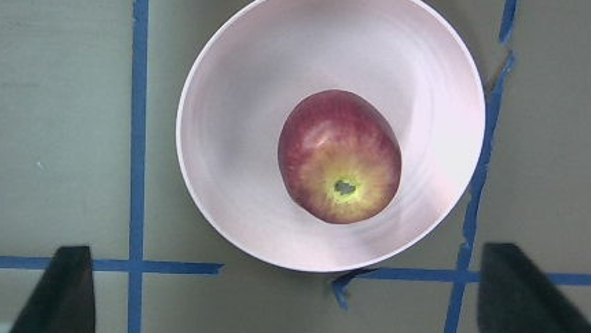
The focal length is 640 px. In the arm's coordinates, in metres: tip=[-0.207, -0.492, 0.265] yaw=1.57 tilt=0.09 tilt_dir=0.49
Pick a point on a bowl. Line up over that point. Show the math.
Bowl: at (362, 37)
Going straight down, the gripper lands at: (248, 53)
Gap right in the image: about 0.073 m
Gap up in the image: about 0.007 m
Image right, in the arm's axes = (cos(yaw), sin(yaw)) = (cos(1.57), sin(1.57)) = (0.001, 1.000)
Image up, in the arm's axes = (-sin(yaw), cos(yaw)) = (-1.000, 0.001)
Move = gap right * image right + gap up * image up = 0.073 * (0.001, 1.000) + 0.007 * (-1.000, 0.001) = (-0.007, 0.073) m
Target = tip + move = (-0.207, -0.492) + (-0.007, 0.073) = (-0.214, -0.419) m
Distance to move = sqrt((-0.007)^2 + 0.073^2) = 0.073 m
Already lined up (within 0.02 m)? 0.073 >= 0.02, so no
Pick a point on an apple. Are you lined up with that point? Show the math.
Apple: at (338, 145)
Going straight down, the gripper lands at: (248, 53)
Gap right in the image: about 0.047 m
Gap up in the image: about -0.041 m
Image right, in the arm's axes = (cos(yaw), sin(yaw)) = (cos(1.57), sin(1.57)) = (0.001, 1.000)
Image up, in the arm's axes = (-sin(yaw), cos(yaw)) = (-1.000, 0.001)
Move = gap right * image right + gap up * image up = 0.047 * (0.001, 1.000) + (-0.041) * (-1.000, 0.001) = (0.041, 0.047) m
Target = tip + move = (-0.207, -0.492) + (0.041, 0.047) = (-0.166, -0.445) m
Distance to move = sqrt(0.041^2 + 0.047^2) = 0.062 m
Lined up (within 0.02 m)? 0.062 >= 0.02, so no
